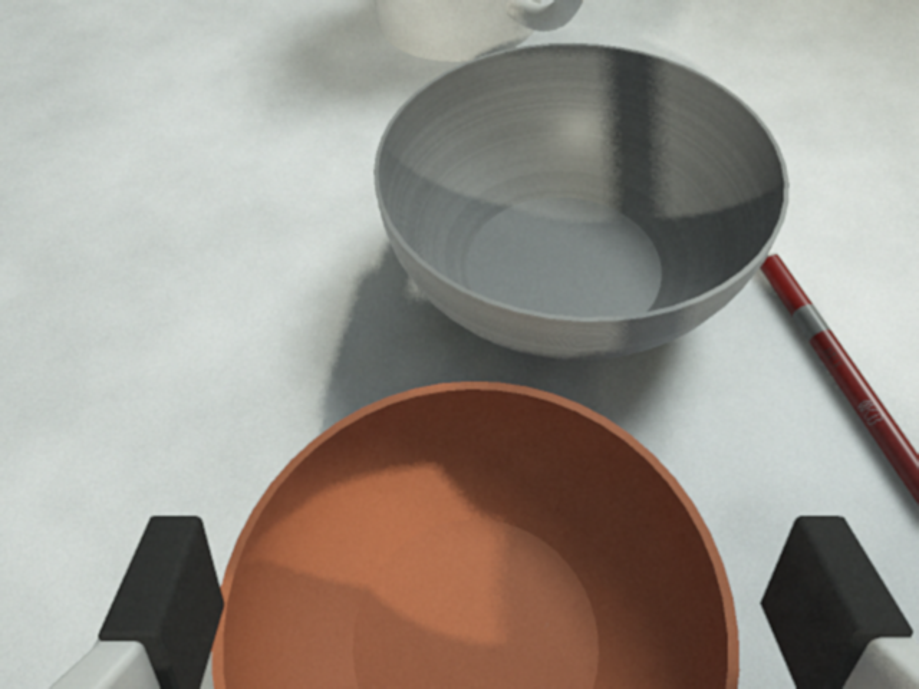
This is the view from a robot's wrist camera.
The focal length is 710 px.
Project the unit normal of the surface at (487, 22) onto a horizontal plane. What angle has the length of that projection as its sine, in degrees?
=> 90
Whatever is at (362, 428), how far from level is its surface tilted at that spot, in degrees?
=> 85
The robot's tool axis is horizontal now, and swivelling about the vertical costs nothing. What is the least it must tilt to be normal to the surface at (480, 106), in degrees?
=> 17
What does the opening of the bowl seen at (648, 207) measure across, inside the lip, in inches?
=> 4.3
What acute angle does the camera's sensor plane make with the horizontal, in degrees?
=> 35
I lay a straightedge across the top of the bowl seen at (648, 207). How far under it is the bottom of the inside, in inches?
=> 1.7
